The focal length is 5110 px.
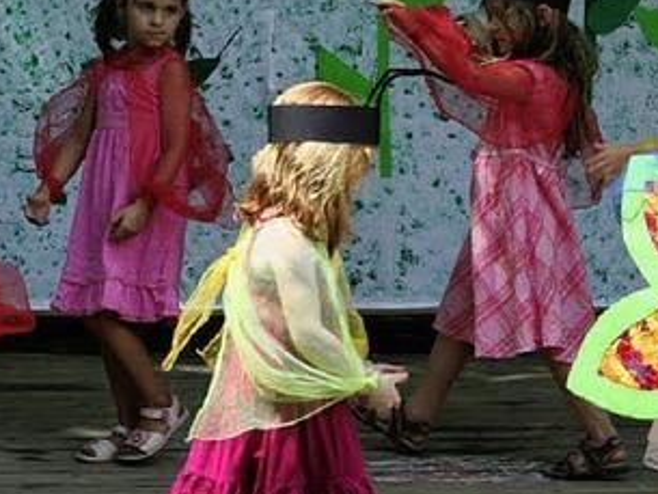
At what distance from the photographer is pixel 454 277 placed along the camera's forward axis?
51.3ft

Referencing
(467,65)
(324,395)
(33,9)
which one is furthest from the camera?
(33,9)

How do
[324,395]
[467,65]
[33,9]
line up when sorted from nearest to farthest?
[324,395] < [467,65] < [33,9]

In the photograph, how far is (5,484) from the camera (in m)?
14.9

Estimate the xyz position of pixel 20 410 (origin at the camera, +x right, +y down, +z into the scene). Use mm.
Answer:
(-1022, 543, 16936)

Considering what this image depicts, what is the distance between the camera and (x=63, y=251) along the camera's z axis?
17922 millimetres

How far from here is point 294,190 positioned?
431 inches

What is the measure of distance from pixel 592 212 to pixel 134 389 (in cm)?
317

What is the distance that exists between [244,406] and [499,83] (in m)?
3.88

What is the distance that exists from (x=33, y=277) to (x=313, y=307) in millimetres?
7240

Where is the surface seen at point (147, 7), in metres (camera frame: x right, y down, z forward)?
(-0.54, -0.71, 15.25)

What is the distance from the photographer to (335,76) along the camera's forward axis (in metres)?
17.9

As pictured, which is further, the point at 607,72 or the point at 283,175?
the point at 607,72

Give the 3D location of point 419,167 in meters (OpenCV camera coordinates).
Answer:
(0.32, -0.28, 18.14)

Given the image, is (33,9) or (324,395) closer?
(324,395)

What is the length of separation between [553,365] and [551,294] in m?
0.21

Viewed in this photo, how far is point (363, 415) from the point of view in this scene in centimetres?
1611

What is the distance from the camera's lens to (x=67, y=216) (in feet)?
58.8

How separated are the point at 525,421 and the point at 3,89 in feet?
7.51

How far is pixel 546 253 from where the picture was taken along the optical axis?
15.3 metres

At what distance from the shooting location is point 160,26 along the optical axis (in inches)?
602

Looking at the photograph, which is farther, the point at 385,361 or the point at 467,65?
the point at 385,361

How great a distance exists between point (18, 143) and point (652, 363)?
22.5 feet
